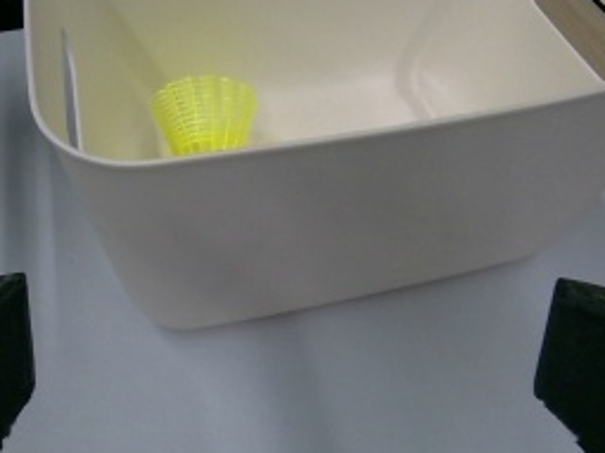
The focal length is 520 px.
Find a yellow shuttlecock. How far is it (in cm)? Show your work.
Position in the image: (202, 103)
Edges: (156, 120), (255, 106)
Size in pixels = sqrt((255 - 156)^2 + (120 - 106)^2) = 100 px
Physical size ≈ 5.9 cm
Distance = focal length * physical size / size in pixels = 520 * 5.9 / 100 = 30.7 cm
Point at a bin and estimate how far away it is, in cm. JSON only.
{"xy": [447, 134], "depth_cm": 16.1}
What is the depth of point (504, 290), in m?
0.291
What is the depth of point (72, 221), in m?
0.319
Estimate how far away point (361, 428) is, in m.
0.253
